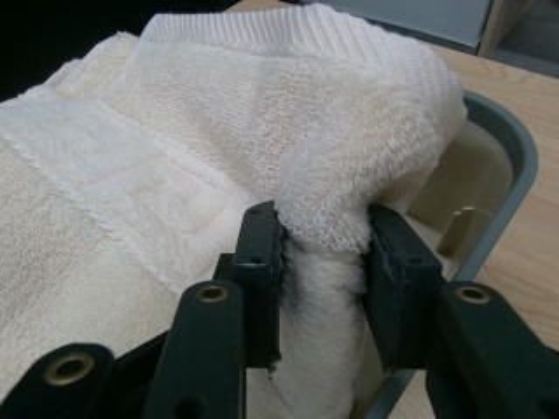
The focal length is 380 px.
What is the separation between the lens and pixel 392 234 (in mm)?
83

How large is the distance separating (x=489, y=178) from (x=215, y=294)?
139 millimetres

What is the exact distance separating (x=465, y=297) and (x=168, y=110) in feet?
0.390

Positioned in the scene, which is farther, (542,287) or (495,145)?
(542,287)

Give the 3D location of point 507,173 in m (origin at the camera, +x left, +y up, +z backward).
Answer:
(-0.090, 0.014, -0.147)

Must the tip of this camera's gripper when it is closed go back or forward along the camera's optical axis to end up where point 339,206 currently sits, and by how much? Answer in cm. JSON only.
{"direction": "back", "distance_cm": 2.7}

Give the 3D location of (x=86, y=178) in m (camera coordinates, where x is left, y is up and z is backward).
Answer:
(0.061, 0.010, -0.121)

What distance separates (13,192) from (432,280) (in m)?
0.124

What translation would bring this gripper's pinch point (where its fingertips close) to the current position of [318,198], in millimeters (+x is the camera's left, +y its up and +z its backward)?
(2, 9, 26)

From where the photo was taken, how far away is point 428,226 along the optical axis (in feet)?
0.703

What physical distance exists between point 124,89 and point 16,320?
99 mm

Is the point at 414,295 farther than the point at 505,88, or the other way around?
the point at 505,88

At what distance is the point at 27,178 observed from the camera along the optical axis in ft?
0.402

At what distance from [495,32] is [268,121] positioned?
1.362 metres

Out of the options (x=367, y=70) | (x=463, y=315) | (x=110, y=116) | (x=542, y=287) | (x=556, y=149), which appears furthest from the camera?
(x=556, y=149)

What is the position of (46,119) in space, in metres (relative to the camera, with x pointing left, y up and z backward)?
(0.092, 0.036, -0.151)

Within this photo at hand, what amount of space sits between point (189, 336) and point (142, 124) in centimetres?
11.4

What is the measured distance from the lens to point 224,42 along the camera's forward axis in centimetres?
12.4

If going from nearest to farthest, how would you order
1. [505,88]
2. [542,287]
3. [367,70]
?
[367,70] → [542,287] → [505,88]

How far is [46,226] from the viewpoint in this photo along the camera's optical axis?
0.111 meters

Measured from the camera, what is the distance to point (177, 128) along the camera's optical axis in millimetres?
142

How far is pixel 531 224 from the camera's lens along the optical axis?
217 millimetres

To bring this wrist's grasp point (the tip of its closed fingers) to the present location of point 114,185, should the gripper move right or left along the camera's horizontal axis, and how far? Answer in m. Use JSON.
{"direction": "left", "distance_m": 0.062}

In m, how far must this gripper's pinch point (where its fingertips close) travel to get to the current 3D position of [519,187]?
0.075

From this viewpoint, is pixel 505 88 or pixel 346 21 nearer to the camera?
pixel 346 21

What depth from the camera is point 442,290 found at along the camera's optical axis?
71 millimetres

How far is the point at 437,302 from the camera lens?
0.235 feet
